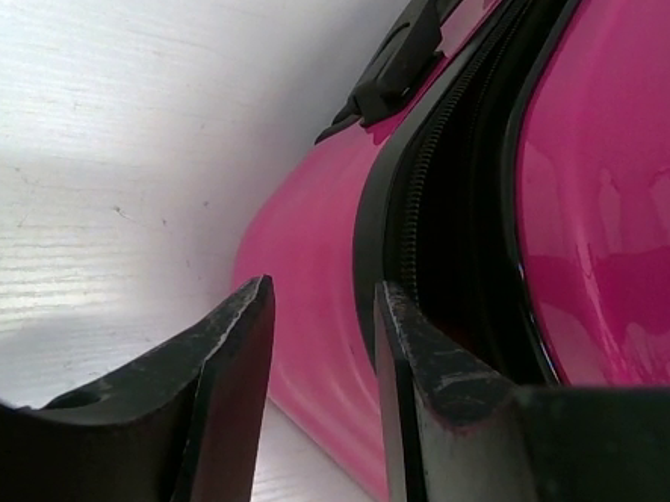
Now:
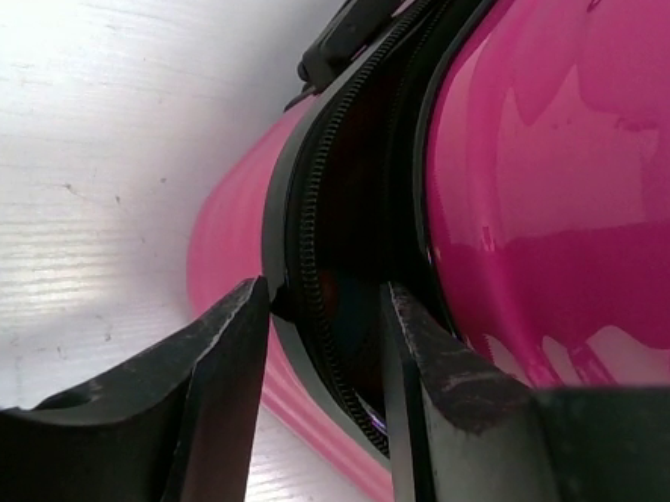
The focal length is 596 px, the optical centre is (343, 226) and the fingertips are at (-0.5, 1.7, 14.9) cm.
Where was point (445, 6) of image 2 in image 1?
[506, 45]
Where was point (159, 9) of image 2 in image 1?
[200, 38]
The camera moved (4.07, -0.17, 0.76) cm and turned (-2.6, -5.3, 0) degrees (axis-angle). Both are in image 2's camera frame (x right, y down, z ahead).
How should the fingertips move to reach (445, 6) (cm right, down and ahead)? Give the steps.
Same point in image 1: (506, 45)
Lens distortion: small
With the camera's turn undone = (506, 45) rotated by (2.6, 5.3, 0) degrees = (570, 9)
Shift in x = 570 - 445 = 125 px
Pixels from centre = 570 - 343 = 227 px
Depth = (focal length · move right - pixels from centre · move ahead) / shift = (596 · 4.07 - 227 · 0.76) / 125 = (2425.72 - 172.52) / 125 = 2253.2 / 125 = 18.0 cm
Right of the camera = (x - centre x) · depth / focal length = (445 - 343) · 18.0 / 596 = 3.1 cm
Down from the camera = (y - centre y) · depth / focal length = (6 - 226) · 18.0 / 596 = -6.6 cm
Offset = (right, down, depth) - fingertips = (3.1, -6.6, 18.0) - (-0.5, 1.7, 14.9) = (3.6, -8.3, 3.1) cm
Is that point where the fingertips would close? no
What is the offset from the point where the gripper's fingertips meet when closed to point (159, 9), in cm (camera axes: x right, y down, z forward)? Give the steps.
Same point in image 1: (200, 38)
Lens distortion: small
With the camera's turn undone = (200, 38) rotated by (2.6, 5.3, 0) degrees = (255, 11)
Shift in x = 255 - 159 = 96 px
Pixels from centre = 255 - 343 = -88 px
Depth = (focal length · move right - pixels from centre · move ahead) / shift = (596 · 4.07 - (-88) · 0.76) / 96 = (2425.72 - (-66.88)) / 96 = 2492.6 / 96 = 26.0 cm
Right of the camera = (x - centre x) · depth / focal length = (159 - 343) · 26.0 / 596 = -8.0 cm
Down from the camera = (y - centre y) · depth / focal length = (9 - 226) · 26.0 / 596 = -9.5 cm
Offset = (right, down, depth) - fingertips = (-8.0, -9.5, 26.0) - (-0.5, 1.7, 14.9) = (-7.5, -11.2, 11.1) cm
Is that point where the fingertips would close? no
